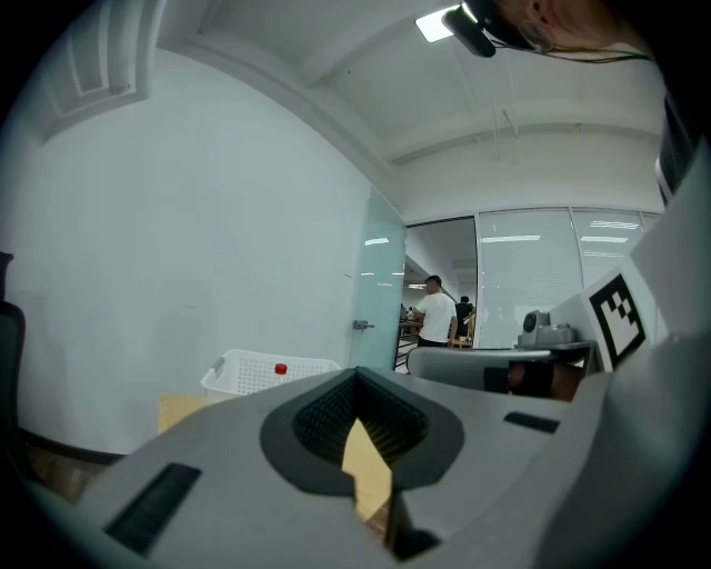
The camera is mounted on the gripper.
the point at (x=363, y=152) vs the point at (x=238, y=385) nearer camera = point at (x=238, y=385)
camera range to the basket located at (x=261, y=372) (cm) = 49.0
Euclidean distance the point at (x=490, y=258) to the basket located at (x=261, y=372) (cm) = 218.6
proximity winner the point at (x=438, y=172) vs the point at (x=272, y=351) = point at (x=272, y=351)
